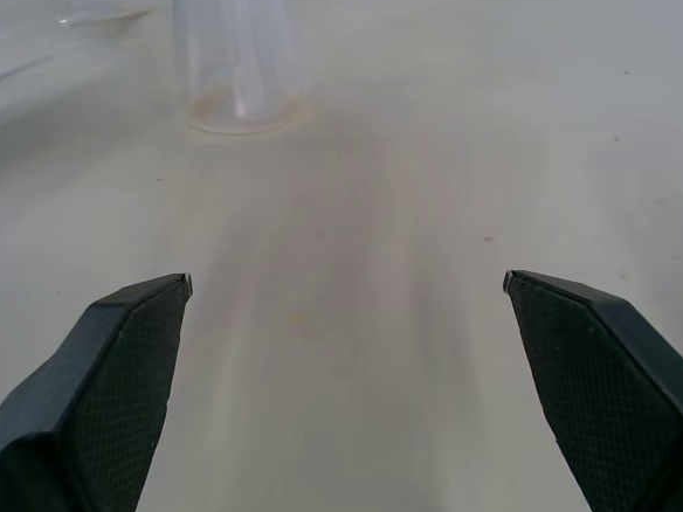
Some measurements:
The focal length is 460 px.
distance from camera to the spot at (426, 347):
16 centimeters.
depth reading for the spot at (414, 359):
16 centimeters.
the spot at (425, 229) / the spot at (346, 305) distance:
6 centimeters.
the spot at (346, 305) camera depth:
18 centimeters.
